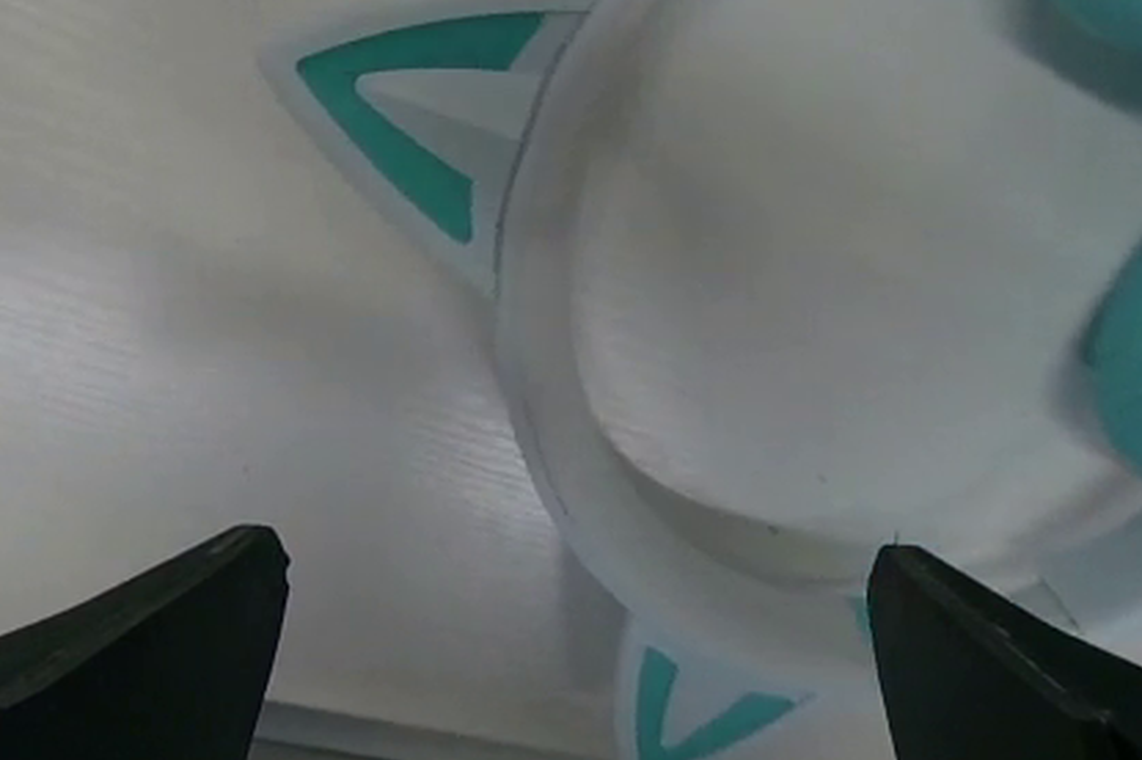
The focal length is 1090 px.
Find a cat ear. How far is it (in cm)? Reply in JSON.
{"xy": [414, 97], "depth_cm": 17.2}
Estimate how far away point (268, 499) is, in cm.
20.9
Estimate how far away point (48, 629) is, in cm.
10.7
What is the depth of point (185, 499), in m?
0.205
